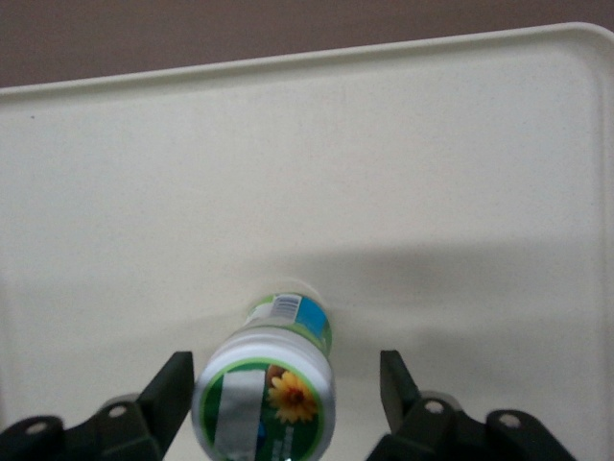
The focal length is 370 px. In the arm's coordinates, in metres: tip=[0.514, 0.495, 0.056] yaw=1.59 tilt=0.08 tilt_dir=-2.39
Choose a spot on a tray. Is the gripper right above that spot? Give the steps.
Tray: pixel (425, 181)
Where the gripper would land: (288, 358)
Error right in the image ≈ 0.072 m
Error up in the image ≈ 0.076 m
Image right, in the arm's axes = (cos(yaw), sin(yaw)) = (cos(1.59), sin(1.59)) = (-0.019, 1.000)
Image up, in the arm's axes = (-sin(yaw), cos(yaw)) = (-1.000, -0.019)
Move = error right × image right + error up × image up = 0.072 × (-0.019, 1.000) + 0.076 × (-1.000, -0.019) = (-0.077, 0.071) m
Target = tip + move = (0.514, 0.495) + (-0.077, 0.071) = (0.437, 0.566) m
Length of the move = √((-0.077)² + 0.071²) = 0.105 m
Lined up (within 0.02 m)? 0.105 ≥ 0.02, so no
